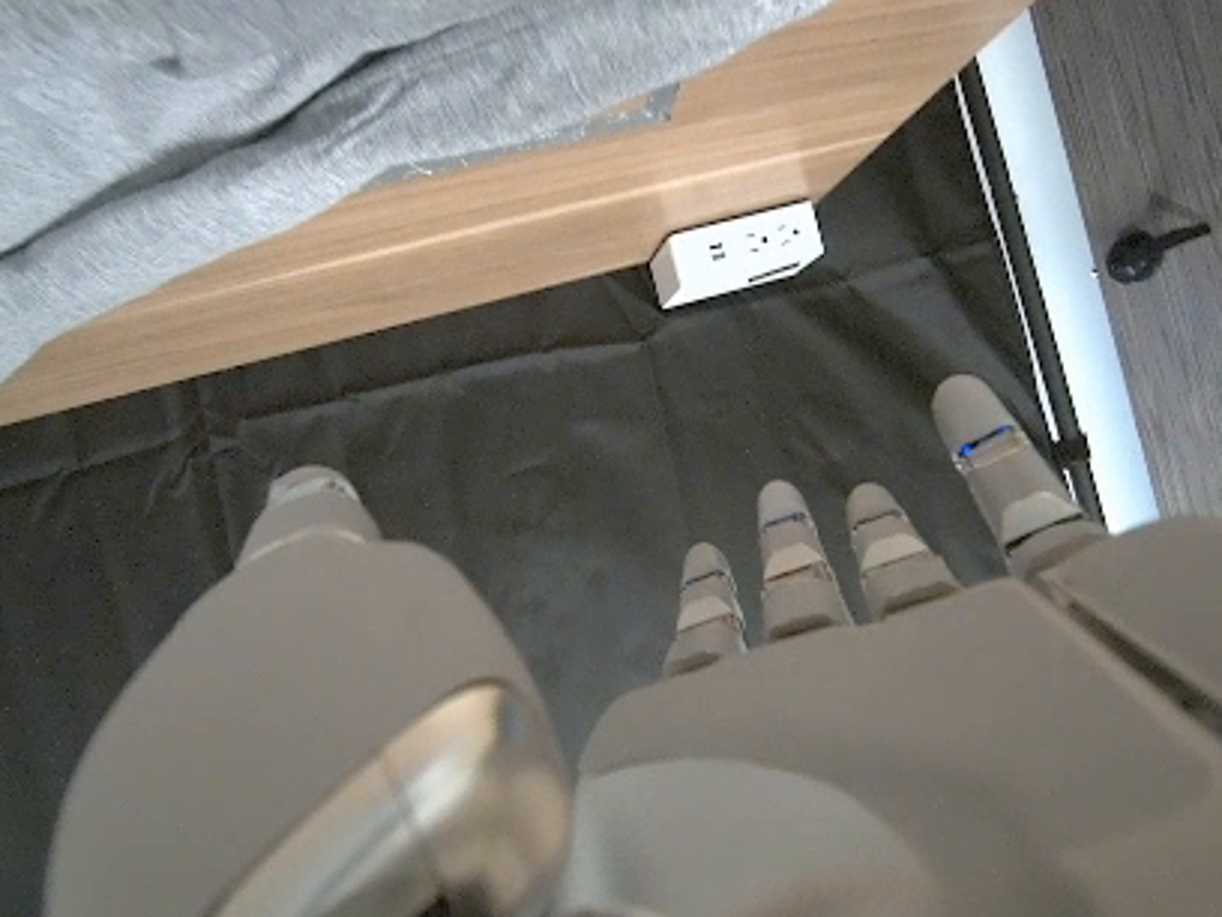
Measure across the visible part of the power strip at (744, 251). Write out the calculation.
True span ≈ 15.2 cm
Edges: (655, 275), (817, 233)
Span in the image = √((817 - 655)² + (275 - 233)²) = 167 px
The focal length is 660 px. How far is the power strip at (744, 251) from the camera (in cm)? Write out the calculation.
Distance = focal length · true span / span in the image = 660 · 15.2 / 167 = 60.1 cm
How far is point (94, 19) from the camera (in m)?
0.16
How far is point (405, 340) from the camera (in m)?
0.60
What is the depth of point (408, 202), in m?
0.39
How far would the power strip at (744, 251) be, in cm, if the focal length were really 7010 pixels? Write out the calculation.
Distance = focal length · true span / span in the image = 7010 · 15.2 / 167 = 638.0 cm
